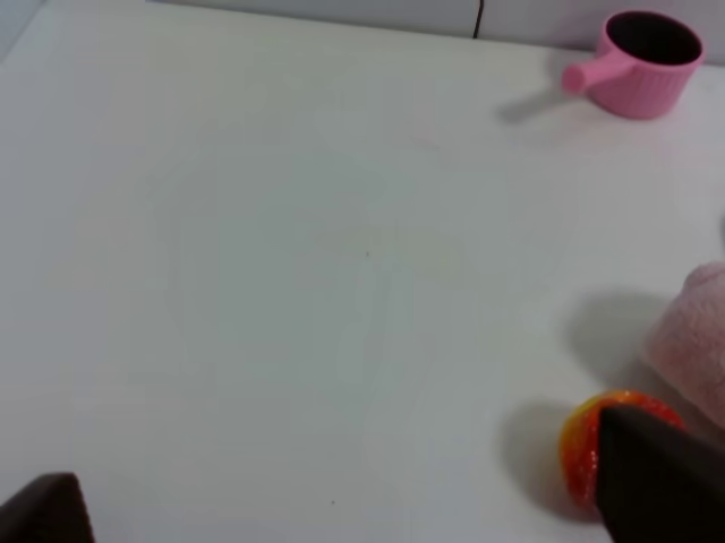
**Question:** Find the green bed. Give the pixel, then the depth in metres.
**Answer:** not in this picture

